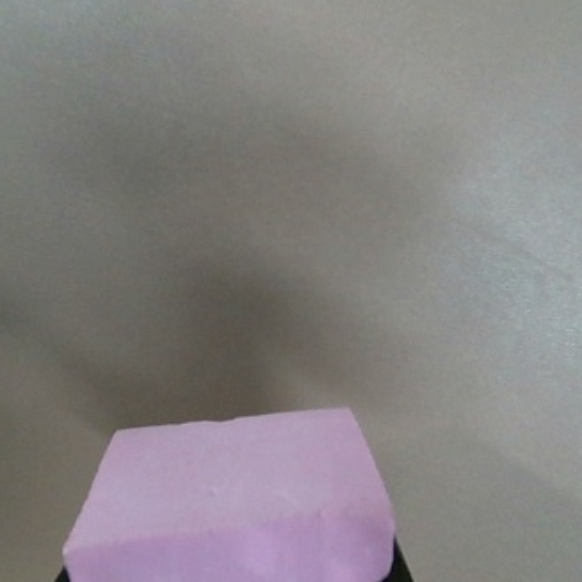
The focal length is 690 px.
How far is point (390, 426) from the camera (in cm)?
26.6
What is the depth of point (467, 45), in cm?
24.3
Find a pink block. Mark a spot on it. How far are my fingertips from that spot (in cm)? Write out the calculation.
Where the fingertips would meet: at (241, 554), depth ≈ 16.4 cm
Pink block: at (230, 549), depth ≈ 12.2 cm
Forward = object depth - fingertip depth = 12.2 - 16.4 = -4.2 cm
Right of the fingertips ≈ 0.1 cm
Down from the fingertips ≈ -1.6 cm
Straight-line distance = √(forward² + right² + down²) = √((-4.2)² + 0.1² + (-1.6)²) = 4.5 cm
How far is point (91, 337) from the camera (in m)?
0.279
